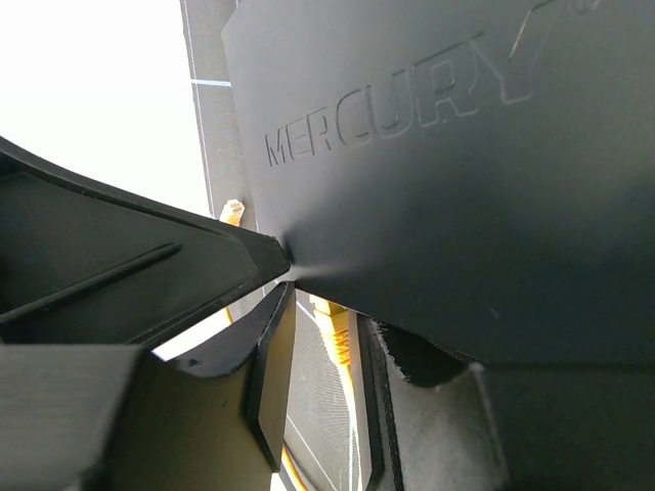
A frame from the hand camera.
Is the point at (51,181) at less than 5 cm from the camera? Answer: no
What's the distance to the point at (349,469) from the camera position in cm? Reply in plain English. Answer: Roughly 20.6 cm.
Say how far the point at (349,469) is from the point at (99,307). Measure in cm. Reply in plain English. Answer: Straight line: 15.6 cm.
Please tell me the depth of the point at (99,307) as seen from the camera. Measure in cm. Reply in plain English. Answer: Looks like 11.1 cm.
At what distance from the camera does the point at (23,114) appear in cm? Reply in plain English. Answer: 30.2 cm or so.
Please give distance of the point at (49,61) from the point at (51,181). Measure in cm. Reply in plain English. Answer: About 26.1 cm apart.
